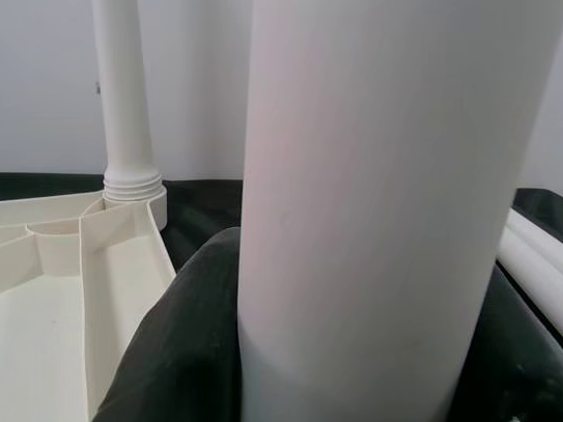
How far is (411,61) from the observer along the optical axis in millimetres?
48

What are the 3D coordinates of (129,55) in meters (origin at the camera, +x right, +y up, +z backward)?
(-0.126, 0.128, -0.347)

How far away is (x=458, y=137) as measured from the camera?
0.167ft

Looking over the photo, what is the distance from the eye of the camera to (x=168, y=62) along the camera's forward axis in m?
0.494

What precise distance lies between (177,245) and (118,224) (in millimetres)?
58

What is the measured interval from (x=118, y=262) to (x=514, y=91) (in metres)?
0.355

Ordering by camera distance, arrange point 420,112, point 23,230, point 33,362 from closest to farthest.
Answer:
point 420,112
point 33,362
point 23,230

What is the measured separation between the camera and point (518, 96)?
51mm

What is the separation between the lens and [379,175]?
0.169 ft

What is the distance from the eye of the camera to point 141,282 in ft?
1.109

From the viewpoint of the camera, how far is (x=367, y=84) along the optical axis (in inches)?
1.97

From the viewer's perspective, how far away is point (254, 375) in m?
0.060

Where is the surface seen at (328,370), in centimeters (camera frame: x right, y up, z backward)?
(0.6, -2.1, -5.5)

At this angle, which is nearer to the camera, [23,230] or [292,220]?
[292,220]

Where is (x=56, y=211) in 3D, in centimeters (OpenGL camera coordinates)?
(-19.7, 0.0, -37.1)

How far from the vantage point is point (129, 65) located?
0.349 meters

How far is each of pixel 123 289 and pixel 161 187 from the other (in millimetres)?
114

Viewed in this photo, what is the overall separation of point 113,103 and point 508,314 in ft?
1.170

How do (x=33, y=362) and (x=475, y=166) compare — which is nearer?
(x=475, y=166)

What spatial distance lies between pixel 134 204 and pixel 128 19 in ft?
0.511

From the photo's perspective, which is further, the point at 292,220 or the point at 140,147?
the point at 140,147

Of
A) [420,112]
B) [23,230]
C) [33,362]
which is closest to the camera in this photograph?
[420,112]

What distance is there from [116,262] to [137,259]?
0.055 ft
